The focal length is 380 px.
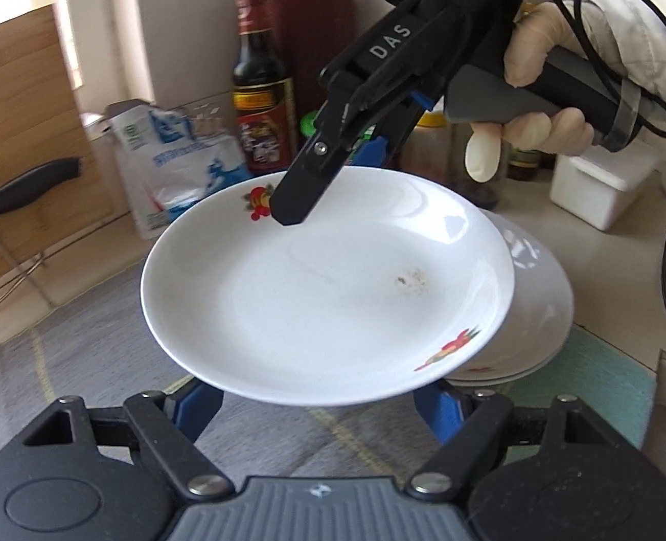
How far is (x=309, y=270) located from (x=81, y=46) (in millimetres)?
471

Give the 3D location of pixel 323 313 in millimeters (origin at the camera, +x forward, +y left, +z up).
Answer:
(175, 4, -20)

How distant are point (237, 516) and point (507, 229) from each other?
0.306 metres

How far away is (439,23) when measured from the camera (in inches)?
4.82

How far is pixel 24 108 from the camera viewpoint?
25.0cm

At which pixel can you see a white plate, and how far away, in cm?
(324,297), 18.1 cm

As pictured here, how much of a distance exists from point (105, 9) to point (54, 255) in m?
0.338

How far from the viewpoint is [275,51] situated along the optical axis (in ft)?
1.220

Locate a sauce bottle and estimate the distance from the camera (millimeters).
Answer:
[260, 82], 372 millimeters

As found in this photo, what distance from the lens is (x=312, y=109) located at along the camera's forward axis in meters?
0.437

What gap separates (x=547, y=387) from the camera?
0.220m

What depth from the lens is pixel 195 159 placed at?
376mm

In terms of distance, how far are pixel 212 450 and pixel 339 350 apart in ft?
0.358

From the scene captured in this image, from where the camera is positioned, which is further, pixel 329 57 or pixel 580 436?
pixel 329 57

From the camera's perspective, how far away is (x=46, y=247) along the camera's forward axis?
0.942 ft

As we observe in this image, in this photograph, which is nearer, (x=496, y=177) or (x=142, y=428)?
(x=142, y=428)

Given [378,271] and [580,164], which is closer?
[378,271]

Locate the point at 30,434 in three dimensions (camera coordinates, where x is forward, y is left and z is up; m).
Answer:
(0.064, 0.073, -0.039)

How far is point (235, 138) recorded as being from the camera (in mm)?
426
